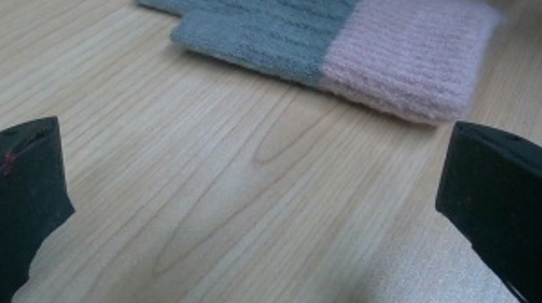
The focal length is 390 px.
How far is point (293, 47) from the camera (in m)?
0.16
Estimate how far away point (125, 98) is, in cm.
16.0
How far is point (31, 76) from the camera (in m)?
0.17
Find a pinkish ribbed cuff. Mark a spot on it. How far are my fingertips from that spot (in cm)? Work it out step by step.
Where the fingertips would meet: at (248, 147), depth ≈ 11.4 cm
Pinkish ribbed cuff: at (407, 49), depth ≈ 15.2 cm
Forward = object depth − fingertip depth = 15.2 − 11.4 = 3.8 cm
Right of the fingertips ≈ 6.5 cm
Down from the fingertips ≈ -3.5 cm
Straight-line distance = √(forward² + right² + down²) = √(3.8² + 6.5² + (-3.5)²) = 8.3 cm
